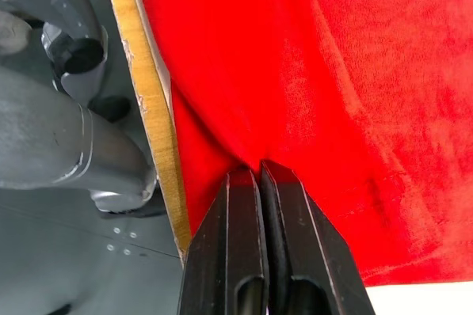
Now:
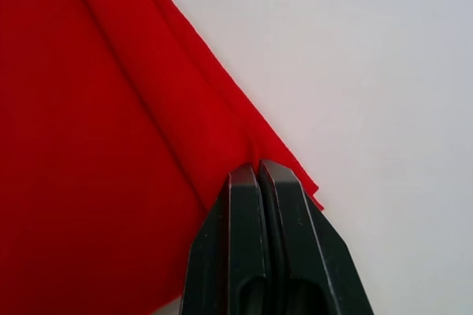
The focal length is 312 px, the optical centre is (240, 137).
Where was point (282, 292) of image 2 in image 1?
on the gripper
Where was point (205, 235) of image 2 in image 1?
on the gripper
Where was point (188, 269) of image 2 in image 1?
on the gripper
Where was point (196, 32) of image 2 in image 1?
out of view
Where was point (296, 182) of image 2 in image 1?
on the gripper
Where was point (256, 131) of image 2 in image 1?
moved
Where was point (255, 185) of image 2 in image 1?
on the gripper
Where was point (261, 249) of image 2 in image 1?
on the gripper
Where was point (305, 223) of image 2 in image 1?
on the gripper
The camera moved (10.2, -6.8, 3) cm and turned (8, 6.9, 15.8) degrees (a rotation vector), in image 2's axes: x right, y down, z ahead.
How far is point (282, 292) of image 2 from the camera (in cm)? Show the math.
In image 1: it moves with the camera, so can't triangulate
Depth ≈ 5.7 cm
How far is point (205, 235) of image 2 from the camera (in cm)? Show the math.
In image 1: it moves with the camera, so can't triangulate
Depth ≈ 6.4 cm
